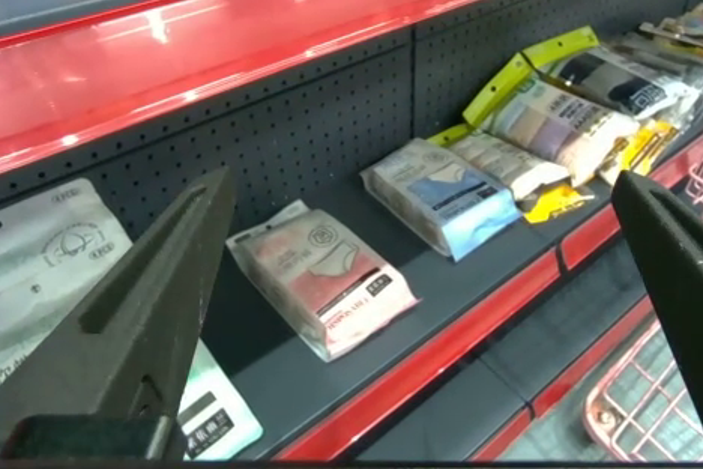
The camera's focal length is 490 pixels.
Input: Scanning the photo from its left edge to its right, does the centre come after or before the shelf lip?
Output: after
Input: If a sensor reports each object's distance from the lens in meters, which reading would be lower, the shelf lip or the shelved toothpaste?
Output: the shelf lip
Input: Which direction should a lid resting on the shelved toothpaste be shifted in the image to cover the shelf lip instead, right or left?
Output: left
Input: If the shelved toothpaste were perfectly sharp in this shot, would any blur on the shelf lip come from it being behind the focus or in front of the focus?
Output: in front of the focus
